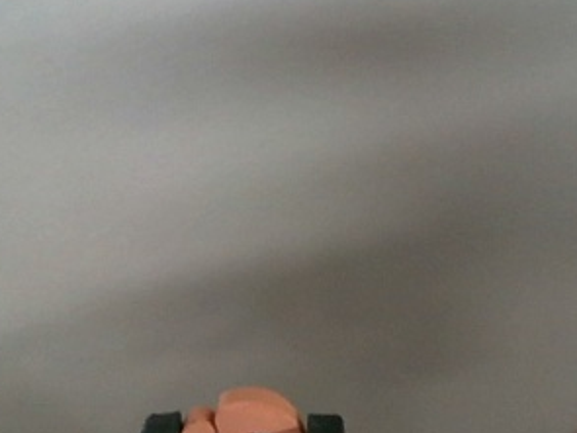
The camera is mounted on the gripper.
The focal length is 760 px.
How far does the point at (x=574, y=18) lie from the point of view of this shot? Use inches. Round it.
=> The estimated depth of the point at (x=574, y=18) from the camera is 9 inches.
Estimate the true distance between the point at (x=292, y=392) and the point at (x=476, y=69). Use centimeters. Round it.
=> Between the point at (x=292, y=392) and the point at (x=476, y=69), the distance is 12 centimeters.
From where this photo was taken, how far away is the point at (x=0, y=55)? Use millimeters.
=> From the viewpoint of this photo, the point at (x=0, y=55) is 229 millimeters away.
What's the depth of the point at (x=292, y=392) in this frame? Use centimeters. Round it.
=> The point at (x=292, y=392) lies at roughly 26 centimeters from the camera.
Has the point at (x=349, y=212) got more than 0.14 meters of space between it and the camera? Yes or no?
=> Yes
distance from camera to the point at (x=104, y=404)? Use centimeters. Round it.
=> Relative to the camera, the point at (x=104, y=404) sits at a depth of 27 centimeters.
